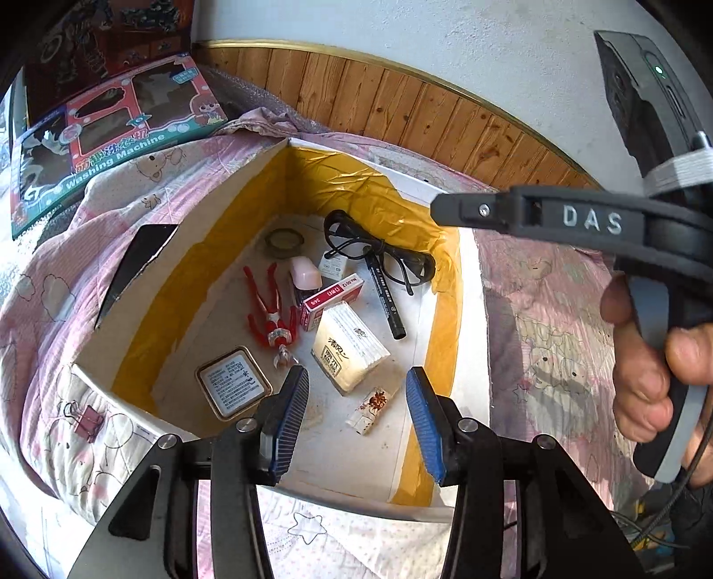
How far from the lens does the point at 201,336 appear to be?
9.15 inches

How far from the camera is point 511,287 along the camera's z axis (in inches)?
16.37

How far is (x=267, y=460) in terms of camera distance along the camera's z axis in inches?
2.54

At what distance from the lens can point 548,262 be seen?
0.528m

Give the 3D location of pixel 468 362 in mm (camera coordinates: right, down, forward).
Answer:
(77, 41, 173)

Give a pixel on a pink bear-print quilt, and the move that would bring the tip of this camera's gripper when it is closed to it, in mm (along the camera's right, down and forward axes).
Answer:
[548, 321], offset (341, -1, 267)

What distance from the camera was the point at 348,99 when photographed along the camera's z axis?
0.521 meters

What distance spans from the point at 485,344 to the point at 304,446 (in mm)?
165

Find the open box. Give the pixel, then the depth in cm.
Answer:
[276, 178], 28.5 cm

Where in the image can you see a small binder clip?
[87,421]

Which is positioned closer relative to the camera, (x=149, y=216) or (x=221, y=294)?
(x=221, y=294)

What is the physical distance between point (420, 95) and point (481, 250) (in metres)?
0.396

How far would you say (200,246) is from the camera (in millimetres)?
195

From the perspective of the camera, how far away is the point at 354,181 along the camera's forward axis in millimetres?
295

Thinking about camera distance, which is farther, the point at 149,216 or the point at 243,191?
the point at 149,216

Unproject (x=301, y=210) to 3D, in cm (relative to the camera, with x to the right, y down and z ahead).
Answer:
(-7.2, -12.1, 34.5)

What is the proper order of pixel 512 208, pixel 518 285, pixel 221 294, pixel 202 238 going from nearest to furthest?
pixel 512 208 → pixel 202 238 → pixel 221 294 → pixel 518 285

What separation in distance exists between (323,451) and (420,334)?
6.57 inches

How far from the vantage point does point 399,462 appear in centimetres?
21.5

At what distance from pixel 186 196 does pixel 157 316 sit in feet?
0.908
